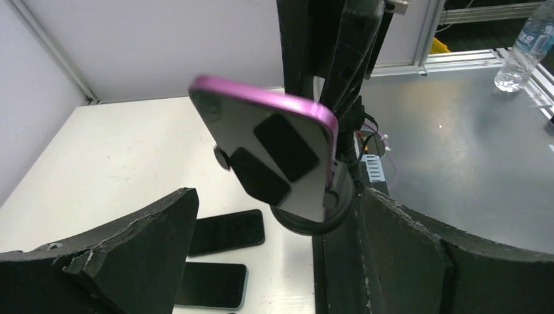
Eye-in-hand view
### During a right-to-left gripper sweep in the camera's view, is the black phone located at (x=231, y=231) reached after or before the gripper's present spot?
After

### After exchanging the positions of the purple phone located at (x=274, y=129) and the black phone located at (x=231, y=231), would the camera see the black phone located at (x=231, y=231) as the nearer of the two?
Yes

